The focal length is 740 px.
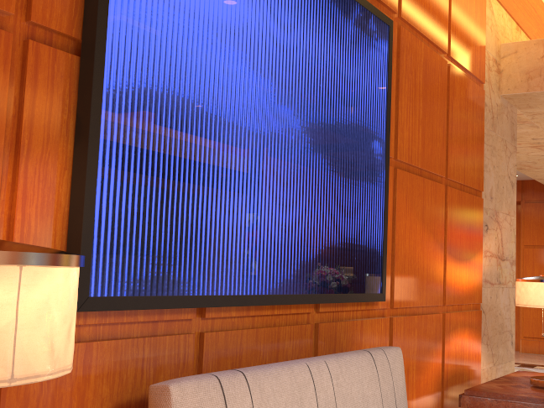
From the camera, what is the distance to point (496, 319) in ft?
18.6

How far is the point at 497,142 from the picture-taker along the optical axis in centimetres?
576

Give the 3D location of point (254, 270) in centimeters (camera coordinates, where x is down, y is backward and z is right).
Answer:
(25, -276, -6)

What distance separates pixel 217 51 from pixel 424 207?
2109 mm

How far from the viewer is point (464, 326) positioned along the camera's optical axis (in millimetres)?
4889

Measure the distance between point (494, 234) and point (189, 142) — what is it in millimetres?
3800

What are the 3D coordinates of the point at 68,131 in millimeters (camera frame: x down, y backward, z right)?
(-201, -2105, -561)

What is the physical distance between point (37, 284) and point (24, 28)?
120cm

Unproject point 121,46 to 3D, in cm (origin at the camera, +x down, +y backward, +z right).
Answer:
(-46, -220, -44)

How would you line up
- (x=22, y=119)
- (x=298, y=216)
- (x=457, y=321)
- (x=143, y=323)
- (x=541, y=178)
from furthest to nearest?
1. (x=541, y=178)
2. (x=457, y=321)
3. (x=298, y=216)
4. (x=143, y=323)
5. (x=22, y=119)

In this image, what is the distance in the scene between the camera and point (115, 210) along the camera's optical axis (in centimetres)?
218

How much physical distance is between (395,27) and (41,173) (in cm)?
252

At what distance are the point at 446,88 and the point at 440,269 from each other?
3.78ft

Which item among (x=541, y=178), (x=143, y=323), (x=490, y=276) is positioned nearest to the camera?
(x=143, y=323)

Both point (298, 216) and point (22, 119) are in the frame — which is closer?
point (22, 119)

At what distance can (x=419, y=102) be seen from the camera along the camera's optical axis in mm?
4273

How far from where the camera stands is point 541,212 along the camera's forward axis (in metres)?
12.8

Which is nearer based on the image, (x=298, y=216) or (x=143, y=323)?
(x=143, y=323)

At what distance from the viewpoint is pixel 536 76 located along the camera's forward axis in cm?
570

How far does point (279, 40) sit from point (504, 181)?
11.6 ft

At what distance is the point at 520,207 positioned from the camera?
13363 millimetres

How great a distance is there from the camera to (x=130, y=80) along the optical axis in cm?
224

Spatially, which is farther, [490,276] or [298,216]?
[490,276]
